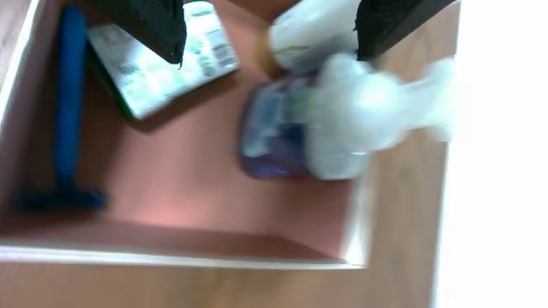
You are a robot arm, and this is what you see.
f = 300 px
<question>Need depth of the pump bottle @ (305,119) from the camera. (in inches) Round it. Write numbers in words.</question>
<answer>Seven inches</answer>
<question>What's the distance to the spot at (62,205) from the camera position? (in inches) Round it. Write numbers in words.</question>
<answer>Seven inches</answer>
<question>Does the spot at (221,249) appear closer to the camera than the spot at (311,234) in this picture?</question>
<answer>Yes</answer>
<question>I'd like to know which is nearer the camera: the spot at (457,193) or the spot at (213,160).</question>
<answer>The spot at (213,160)</answer>
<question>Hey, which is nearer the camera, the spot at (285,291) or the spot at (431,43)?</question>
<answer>The spot at (285,291)</answer>
